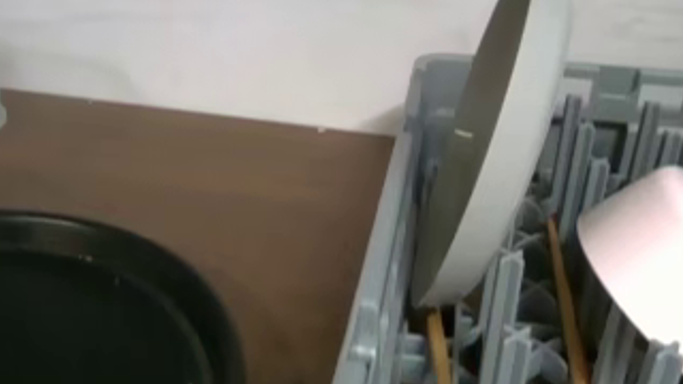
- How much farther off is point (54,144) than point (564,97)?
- 10.4 centimeters
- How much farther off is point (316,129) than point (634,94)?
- 16.5 centimeters
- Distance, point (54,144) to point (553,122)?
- 42.8 centimeters
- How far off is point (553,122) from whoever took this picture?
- 52.8 centimeters
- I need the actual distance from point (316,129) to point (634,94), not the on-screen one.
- 29.2 centimeters
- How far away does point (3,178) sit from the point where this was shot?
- 56.9 centimeters
